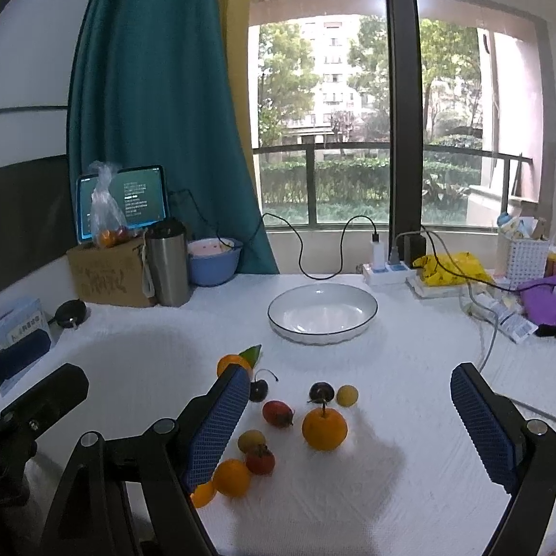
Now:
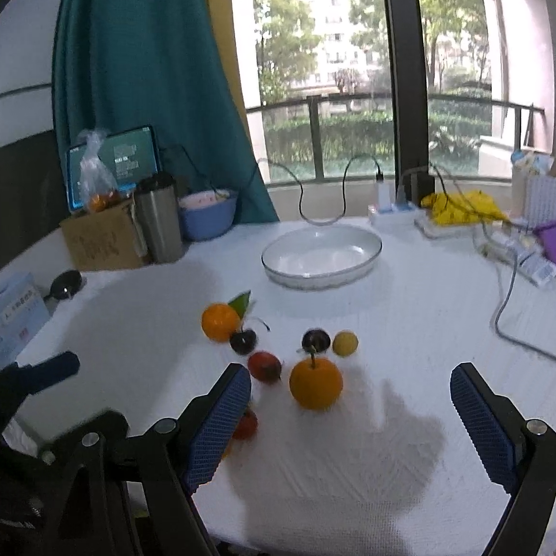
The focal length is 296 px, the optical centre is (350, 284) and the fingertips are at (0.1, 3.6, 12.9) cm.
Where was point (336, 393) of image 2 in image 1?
[342, 437]
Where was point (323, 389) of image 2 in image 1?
[330, 433]
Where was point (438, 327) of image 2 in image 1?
[426, 381]
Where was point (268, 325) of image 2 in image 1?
[277, 376]
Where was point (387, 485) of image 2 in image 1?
[387, 512]
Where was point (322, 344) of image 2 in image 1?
[327, 395]
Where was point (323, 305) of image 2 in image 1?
[325, 359]
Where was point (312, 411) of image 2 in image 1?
[322, 452]
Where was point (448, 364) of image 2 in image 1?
[435, 413]
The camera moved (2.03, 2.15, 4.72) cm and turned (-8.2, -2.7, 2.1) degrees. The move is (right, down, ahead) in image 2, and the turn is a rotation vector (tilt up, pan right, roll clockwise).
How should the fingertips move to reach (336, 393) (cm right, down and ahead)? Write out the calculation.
Match in image 1: (342, 437)
Lens distortion: large, but it has little effect on this depth
With the camera's turn undone = (342, 437) rotated by (8.2, 2.7, -2.1) degrees = (361, 387)
Parallax in x = 361 - 336 = 25 px
Pixels from centre = 361 - 350 = 11 px
Depth = (focal length * move right - pixels from centre * move ahead) / parallax = (296 * 2.03 - 11 * 4.72) / 25 = (600.88 - 51.92) / 25 = 548.96 / 25 = 22.0 cm
Right of the camera: about -1.0 cm
Down from the camera: about 8.5 cm
From the fingertips = (right, down, depth) - fingertips = (-1.0, 8.5, 22.0) - (0.1, 3.6, 12.9) = (-1.1, 4.9, 9.1) cm
If I closed now, would that point be between the fingertips? no
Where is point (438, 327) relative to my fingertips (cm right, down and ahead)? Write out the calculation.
Match in image 1: (426, 381)
Lens distortion: small
With the camera's turn undone = (426, 381) rotated by (8.2, 2.7, -2.1) degrees = (441, 334)
Parallax in y = 334 - 327 = 7 px, too small to triangulate
Estimated depth: about 30.1 cm
Right of the camera: about 9.4 cm
Down from the camera: about 4.6 cm
From the fingertips = (right, down, depth) - fingertips = (9.4, 4.6, 30.1) - (0.1, 3.6, 12.9) = (9.3, 1.0, 17.2) cm
If I closed now, would that point be between the fingertips? no
